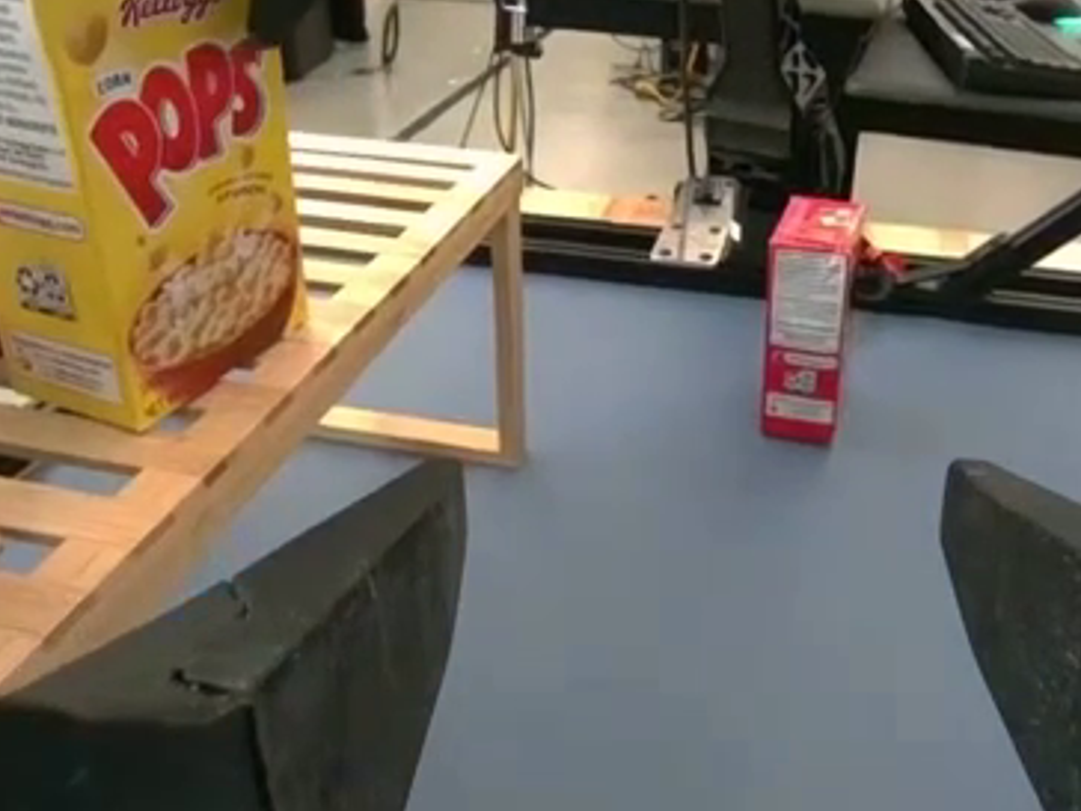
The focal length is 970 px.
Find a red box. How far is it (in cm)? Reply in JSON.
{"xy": [821, 230], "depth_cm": 50.1}
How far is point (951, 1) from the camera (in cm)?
129.2
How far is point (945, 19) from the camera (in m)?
1.183
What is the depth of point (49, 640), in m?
0.185
